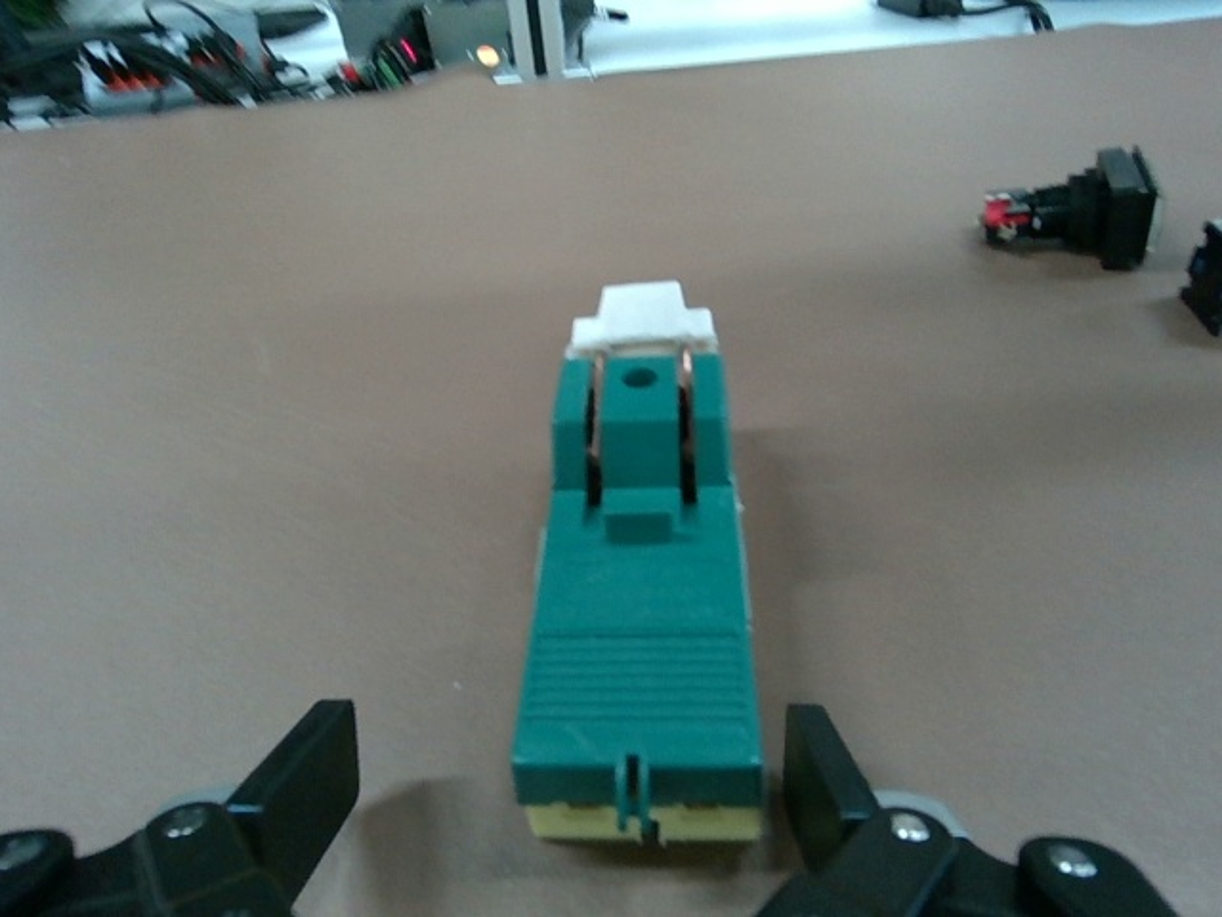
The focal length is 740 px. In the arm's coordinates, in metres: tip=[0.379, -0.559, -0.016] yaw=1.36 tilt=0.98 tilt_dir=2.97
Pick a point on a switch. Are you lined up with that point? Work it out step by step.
Switch: pixel (642, 631)
Going straight down, the gripper lands at: (570, 746)
Gap right in the image ≈ 0.019 m
Gap up in the image ≈ 0.003 m
Image right, in the arm's axes = (cos(yaw), sin(yaw)) = (cos(1.36), sin(1.36)) = (0.209, 0.978)
Image up, in the arm's axes = (-sin(yaw), cos(yaw)) = (-0.978, 0.209)
Move = gap right × image right + gap up × image up = 0.019 × (0.209, 0.978) + 0.003 × (-0.978, 0.209) = (0.001, 0.019) m
Target = tip + move = (0.379, -0.559) + (0.001, 0.019) = (0.380, -0.540) m
Length of the move = √(0.001² + 0.019²) = 0.019 m
Lined up (within 0.02 m)? 0.019 < 0.02, so yes
